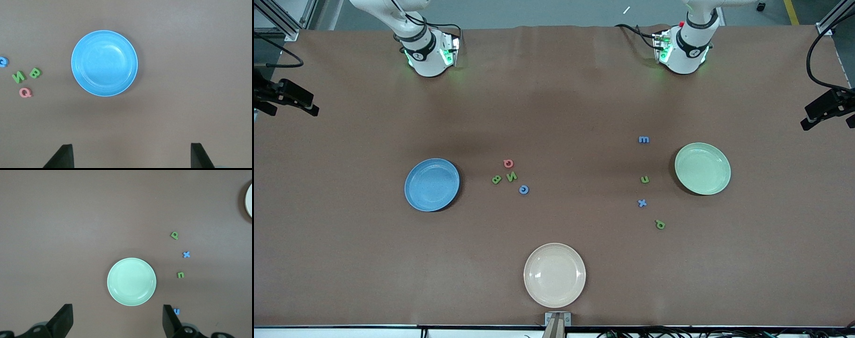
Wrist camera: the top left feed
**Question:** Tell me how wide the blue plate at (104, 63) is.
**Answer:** 7.8 in

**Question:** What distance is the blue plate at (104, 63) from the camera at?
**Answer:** 24.1 in

